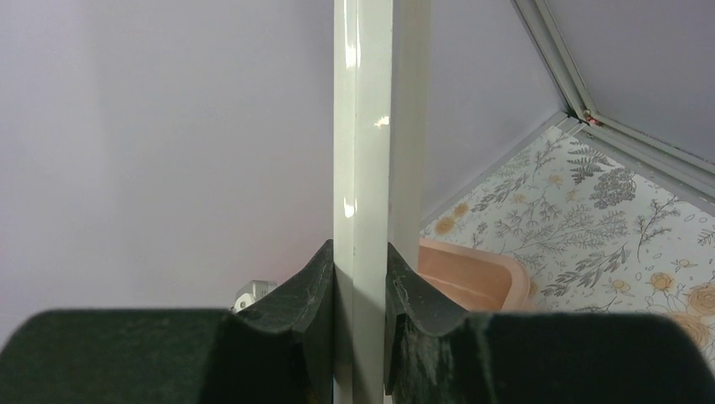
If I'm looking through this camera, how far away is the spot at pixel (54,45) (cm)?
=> It's 46.2 cm away.
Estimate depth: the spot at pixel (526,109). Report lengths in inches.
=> Around 25.1 in.
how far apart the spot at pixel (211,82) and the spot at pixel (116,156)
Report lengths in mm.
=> It's about 188 mm.
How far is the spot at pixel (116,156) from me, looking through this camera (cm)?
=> Its depth is about 54.7 cm.
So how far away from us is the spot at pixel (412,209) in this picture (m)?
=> Maybe 0.163 m.
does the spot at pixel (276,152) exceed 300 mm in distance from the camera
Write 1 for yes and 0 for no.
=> 1
